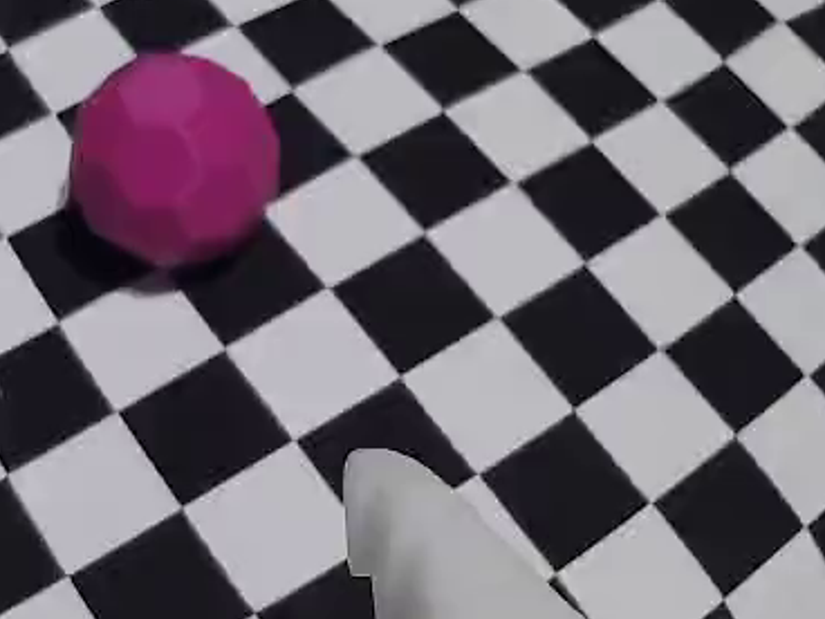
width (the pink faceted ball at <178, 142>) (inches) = 1.3
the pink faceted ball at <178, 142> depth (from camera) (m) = 0.183
